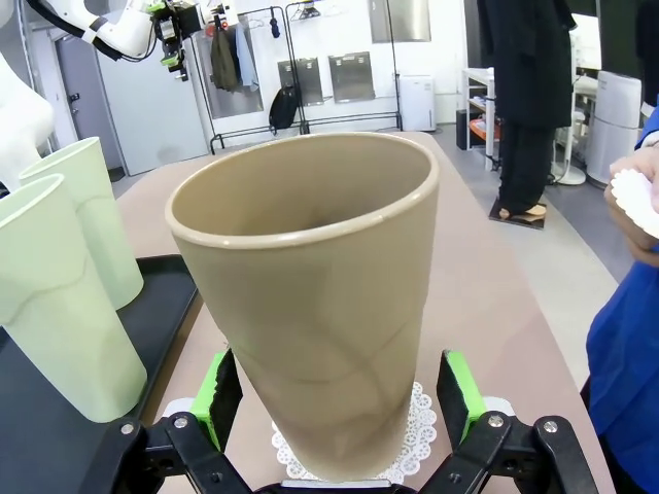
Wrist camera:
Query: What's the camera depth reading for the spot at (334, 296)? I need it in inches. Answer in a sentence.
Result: The spot at (334, 296) sits 3.2 in from the camera.
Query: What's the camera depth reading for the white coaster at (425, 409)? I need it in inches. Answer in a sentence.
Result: The white coaster at (425, 409) sits 8.1 in from the camera.
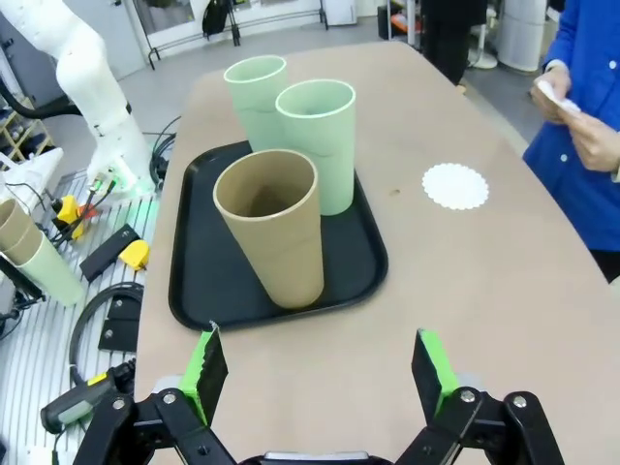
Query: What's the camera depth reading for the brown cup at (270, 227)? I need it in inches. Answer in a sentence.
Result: The brown cup at (270, 227) sits 10.1 in from the camera.
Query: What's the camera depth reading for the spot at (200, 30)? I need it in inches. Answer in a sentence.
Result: The spot at (200, 30) sits 132.0 in from the camera.
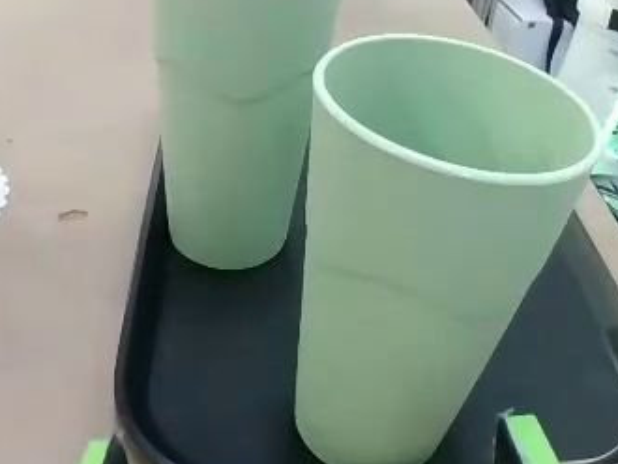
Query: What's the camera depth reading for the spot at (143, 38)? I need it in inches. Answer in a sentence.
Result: The spot at (143, 38) sits 22.3 in from the camera.
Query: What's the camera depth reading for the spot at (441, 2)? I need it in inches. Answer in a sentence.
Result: The spot at (441, 2) sits 29.5 in from the camera.
